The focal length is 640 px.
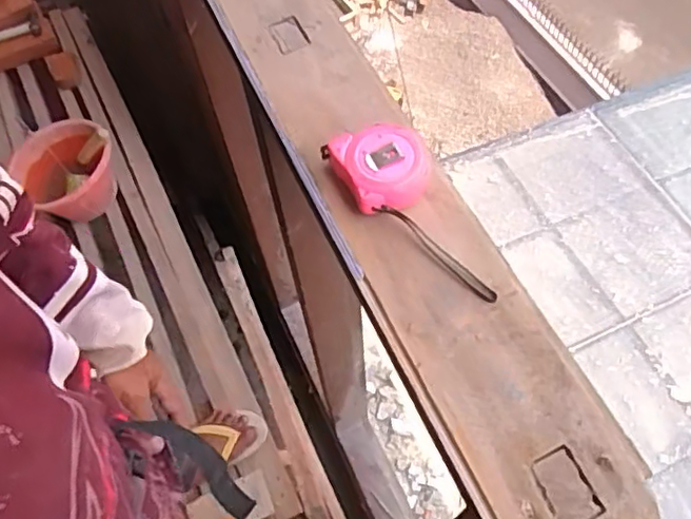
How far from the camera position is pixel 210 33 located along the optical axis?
135.1 cm

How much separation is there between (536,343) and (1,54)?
1.994 m

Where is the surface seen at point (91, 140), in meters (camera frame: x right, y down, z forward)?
(-0.624, -0.291, 1.534)

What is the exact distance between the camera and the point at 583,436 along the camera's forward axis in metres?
0.515

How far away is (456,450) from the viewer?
0.517 m

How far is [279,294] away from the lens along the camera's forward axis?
9.082 ft

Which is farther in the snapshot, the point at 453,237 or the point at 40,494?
the point at 453,237

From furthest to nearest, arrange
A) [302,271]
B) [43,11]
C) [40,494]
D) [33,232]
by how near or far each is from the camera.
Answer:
[43,11] → [302,271] → [33,232] → [40,494]

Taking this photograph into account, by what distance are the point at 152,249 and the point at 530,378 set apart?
1.284 metres

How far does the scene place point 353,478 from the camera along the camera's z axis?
2.636 m

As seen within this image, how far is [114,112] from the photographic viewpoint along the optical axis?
1.874 m

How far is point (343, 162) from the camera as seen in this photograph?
23.91 inches

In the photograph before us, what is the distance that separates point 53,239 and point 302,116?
27.7 centimetres

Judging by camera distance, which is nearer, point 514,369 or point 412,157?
point 514,369

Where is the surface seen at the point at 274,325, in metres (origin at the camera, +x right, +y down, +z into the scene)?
(-0.314, 0.285, 2.844)

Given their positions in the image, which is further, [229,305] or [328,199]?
[229,305]

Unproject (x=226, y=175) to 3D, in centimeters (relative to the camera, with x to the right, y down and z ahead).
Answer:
(-54.3, -38.7, 289.5)

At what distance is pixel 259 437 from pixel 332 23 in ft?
2.958

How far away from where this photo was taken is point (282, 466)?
1377 millimetres

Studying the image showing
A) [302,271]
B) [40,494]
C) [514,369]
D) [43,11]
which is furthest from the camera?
[43,11]

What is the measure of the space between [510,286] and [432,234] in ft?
0.272

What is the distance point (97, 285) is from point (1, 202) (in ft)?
0.347

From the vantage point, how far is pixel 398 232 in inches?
23.75
